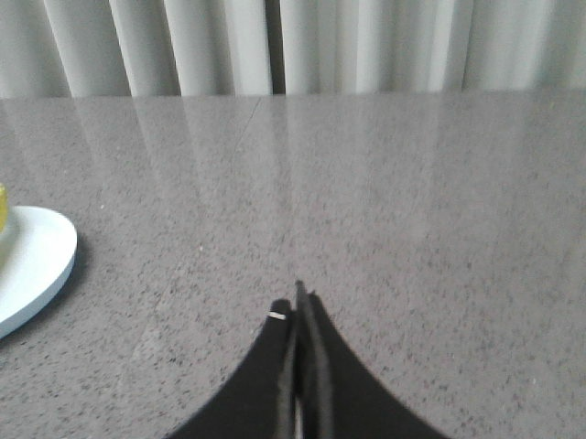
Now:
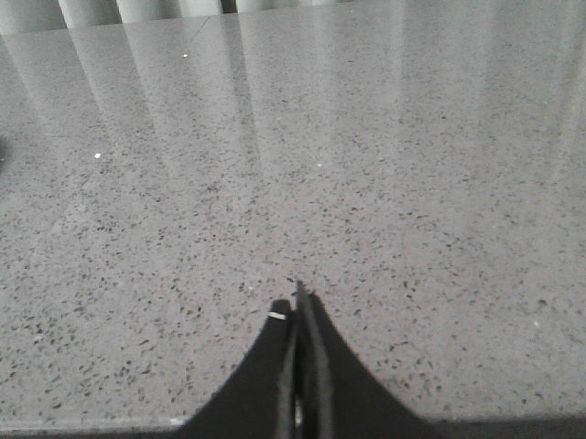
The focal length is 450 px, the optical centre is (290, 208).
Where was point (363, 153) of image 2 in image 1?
[395, 299]
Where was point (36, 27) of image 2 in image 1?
[104, 93]
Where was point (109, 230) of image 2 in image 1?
[180, 364]
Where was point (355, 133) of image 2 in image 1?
[390, 274]
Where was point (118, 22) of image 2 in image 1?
[178, 94]
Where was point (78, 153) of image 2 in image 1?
[150, 265]
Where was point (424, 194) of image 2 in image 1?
[447, 359]
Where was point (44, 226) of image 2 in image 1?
[126, 350]
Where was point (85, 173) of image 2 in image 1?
[157, 291]
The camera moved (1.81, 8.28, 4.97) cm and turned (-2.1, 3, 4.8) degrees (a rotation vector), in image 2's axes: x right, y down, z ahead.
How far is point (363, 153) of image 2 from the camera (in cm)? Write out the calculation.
Match in image 1: (395, 299)
Lens distortion: small
Corrected for the turn = (395, 299) rotated by (2.1, -3, -4.8) degrees = (376, 273)
Disparity in y = 273 - 153 = 120 px
Pixels from centre = 273 - 208 = 65 px
Depth = (focal length * move down - pixels from centre * move ahead) / disparity = (450 * 8.28 - 65 * 4.97) / 120 = (3726 - 323.05) / 120 = 3402.95 / 120 = 28.4 cm
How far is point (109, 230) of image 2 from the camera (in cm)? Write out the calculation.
Match in image 1: (180, 364)
Lens distortion: small
Corrected for the turn = (180, 364) rotated by (2.1, -3, -4.8) degrees = (169, 357)
Disparity in y = 357 - 230 = 127 px
Pixels from centre = 357 - 208 = 149 px
Depth = (focal length * move down - pixels from centre * move ahead) / disparity = (450 * 8.28 - 149 * 4.97) / 127 = (3726 - 740.53) / 127 = 2985.47 / 127 = 23.5 cm
